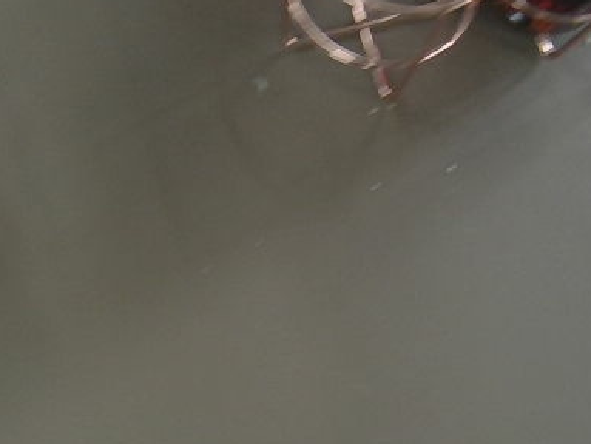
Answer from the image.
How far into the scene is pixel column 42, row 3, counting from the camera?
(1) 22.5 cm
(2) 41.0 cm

2

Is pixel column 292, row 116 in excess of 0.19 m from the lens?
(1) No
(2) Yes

2

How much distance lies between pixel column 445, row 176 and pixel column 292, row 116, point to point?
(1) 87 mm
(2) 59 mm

1

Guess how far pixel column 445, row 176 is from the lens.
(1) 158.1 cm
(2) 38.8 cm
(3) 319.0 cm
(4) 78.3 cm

2

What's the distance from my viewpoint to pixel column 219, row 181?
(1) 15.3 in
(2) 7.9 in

1

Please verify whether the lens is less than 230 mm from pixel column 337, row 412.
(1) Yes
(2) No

2

